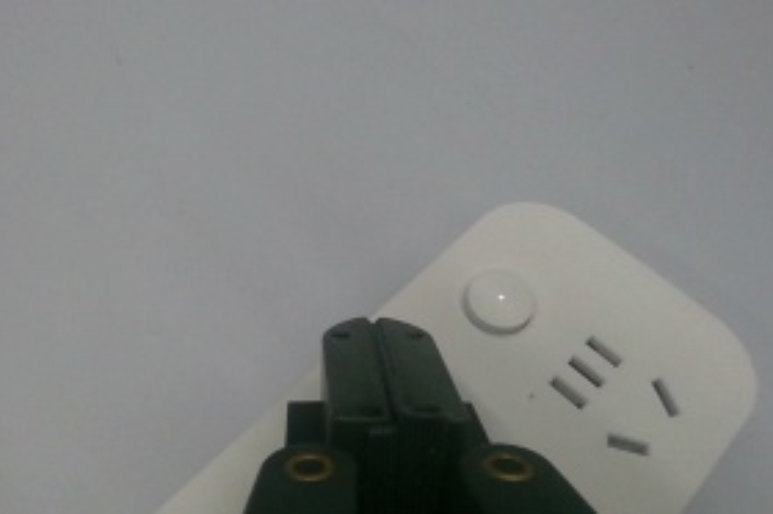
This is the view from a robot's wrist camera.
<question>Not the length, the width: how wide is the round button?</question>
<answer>0.014 m</answer>
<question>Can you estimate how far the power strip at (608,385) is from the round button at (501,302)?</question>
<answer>0.026 m</answer>
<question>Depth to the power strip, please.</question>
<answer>0.118 m</answer>
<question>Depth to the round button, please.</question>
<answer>0.124 m</answer>
